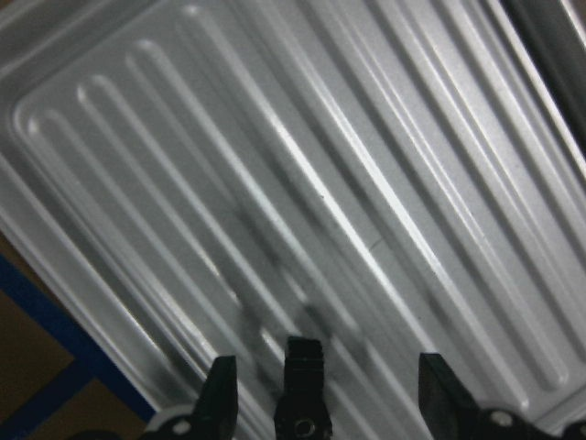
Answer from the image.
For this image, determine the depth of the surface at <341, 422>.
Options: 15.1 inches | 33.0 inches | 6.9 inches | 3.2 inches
6.9 inches
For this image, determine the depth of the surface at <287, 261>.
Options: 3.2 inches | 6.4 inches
6.4 inches
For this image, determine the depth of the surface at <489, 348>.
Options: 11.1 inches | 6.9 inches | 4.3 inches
6.9 inches
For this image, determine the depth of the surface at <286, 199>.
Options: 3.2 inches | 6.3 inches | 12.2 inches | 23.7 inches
6.3 inches
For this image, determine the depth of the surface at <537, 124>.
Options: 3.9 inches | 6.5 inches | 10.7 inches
6.5 inches
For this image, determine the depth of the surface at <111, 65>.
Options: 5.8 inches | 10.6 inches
5.8 inches
